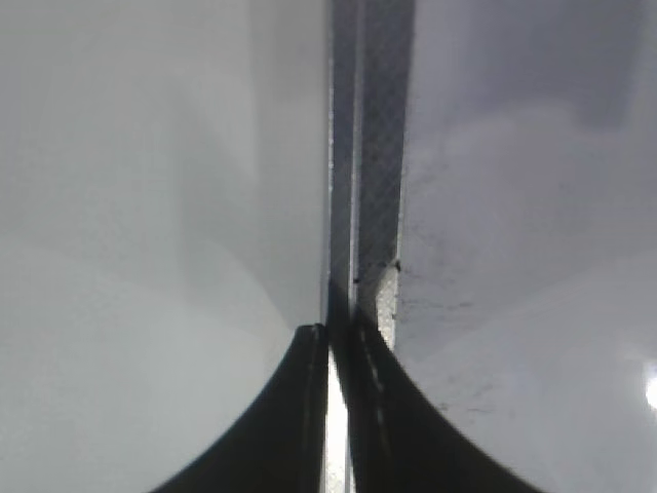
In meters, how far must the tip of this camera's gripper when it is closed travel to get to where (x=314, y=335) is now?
0.015

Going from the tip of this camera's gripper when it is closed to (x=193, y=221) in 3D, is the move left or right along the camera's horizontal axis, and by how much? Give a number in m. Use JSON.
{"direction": "left", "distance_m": 0.032}

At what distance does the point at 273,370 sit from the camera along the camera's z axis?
12.6 cm

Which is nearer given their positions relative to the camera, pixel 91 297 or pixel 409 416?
pixel 409 416

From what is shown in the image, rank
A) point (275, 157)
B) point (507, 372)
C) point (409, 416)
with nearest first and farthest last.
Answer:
1. point (409, 416)
2. point (275, 157)
3. point (507, 372)

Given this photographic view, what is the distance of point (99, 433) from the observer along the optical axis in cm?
13.0

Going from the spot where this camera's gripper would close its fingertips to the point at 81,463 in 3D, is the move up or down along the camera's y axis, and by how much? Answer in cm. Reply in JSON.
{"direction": "down", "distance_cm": 3.0}

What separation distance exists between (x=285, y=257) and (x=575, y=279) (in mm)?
67

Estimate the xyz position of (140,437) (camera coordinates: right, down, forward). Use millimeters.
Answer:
(-49, 53, 131)

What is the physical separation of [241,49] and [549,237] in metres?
0.078

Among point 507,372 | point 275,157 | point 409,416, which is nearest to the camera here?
point 409,416

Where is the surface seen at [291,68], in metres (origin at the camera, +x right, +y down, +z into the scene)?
(-0.007, -0.032, 0.100)

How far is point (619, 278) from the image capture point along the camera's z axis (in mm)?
118

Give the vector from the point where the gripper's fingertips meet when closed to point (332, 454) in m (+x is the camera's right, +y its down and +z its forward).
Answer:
(-0.001, 0.026, 0.009)

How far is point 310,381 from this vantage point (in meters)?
0.090

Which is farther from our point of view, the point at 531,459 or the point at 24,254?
the point at 531,459

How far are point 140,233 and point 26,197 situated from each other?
24 millimetres

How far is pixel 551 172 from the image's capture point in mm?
109

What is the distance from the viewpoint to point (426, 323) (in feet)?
0.395

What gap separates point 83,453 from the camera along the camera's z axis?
0.132 meters

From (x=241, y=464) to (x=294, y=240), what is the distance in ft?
0.180

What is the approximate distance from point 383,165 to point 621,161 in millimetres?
51

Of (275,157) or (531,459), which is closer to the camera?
(275,157)

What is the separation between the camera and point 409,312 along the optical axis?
11.8 centimetres

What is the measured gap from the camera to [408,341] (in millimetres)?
122

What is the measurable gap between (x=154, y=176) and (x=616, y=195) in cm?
10.0

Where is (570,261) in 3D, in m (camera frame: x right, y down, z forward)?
(0.055, 0.007, 0.116)
